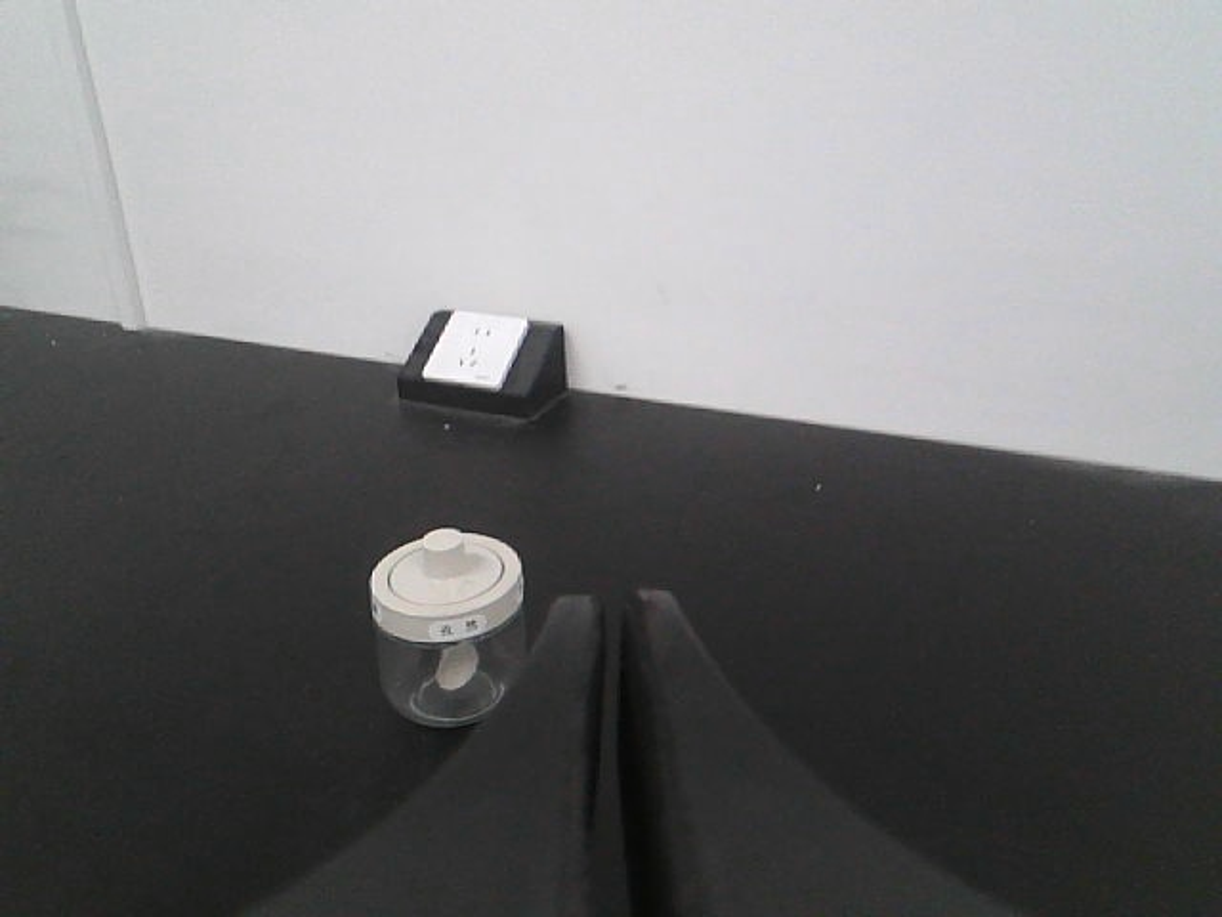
* **width of the jar (centimetres):** 7.7
* **depth at the jar (centimetres):** 48.5
